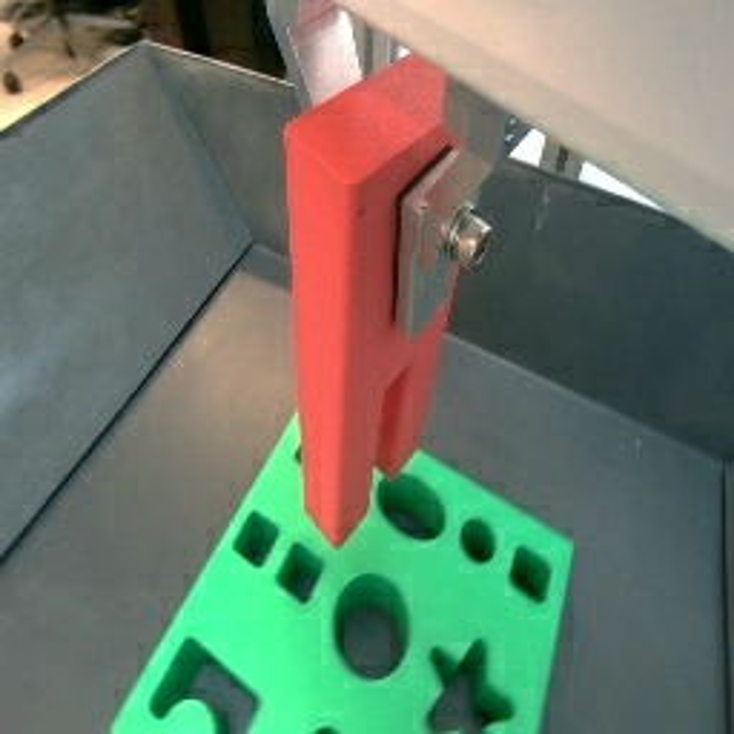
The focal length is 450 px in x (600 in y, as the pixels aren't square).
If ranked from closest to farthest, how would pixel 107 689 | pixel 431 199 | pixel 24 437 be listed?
pixel 431 199 → pixel 107 689 → pixel 24 437

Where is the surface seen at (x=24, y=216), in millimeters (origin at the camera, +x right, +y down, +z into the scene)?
(-307, -103, 406)

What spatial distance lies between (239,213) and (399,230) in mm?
477

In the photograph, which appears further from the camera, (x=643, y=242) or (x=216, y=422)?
(x=216, y=422)

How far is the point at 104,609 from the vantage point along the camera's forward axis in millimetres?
347

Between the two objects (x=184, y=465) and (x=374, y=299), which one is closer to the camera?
(x=374, y=299)

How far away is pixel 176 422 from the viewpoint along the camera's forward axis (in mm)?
431

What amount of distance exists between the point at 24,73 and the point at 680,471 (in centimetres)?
274.9

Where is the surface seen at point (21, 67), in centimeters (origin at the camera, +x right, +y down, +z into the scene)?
(-161.5, -107.6, 212.6)

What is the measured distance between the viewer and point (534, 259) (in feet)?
1.390

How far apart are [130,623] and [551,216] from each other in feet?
1.427

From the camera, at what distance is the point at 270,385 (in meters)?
0.455

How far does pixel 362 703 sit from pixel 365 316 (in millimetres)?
222

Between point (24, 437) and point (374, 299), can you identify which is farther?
point (24, 437)

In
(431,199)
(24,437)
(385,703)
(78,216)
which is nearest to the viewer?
(431,199)

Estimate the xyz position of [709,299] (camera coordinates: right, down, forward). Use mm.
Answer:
(291, -42, 368)

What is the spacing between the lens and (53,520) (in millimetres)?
381

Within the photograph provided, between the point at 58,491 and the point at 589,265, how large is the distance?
0.500 meters

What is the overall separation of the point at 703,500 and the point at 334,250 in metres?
0.440

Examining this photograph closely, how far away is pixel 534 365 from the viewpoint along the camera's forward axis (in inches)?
18.28

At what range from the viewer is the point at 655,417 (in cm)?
42.7

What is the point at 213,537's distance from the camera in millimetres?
377

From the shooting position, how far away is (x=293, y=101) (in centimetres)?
46.3
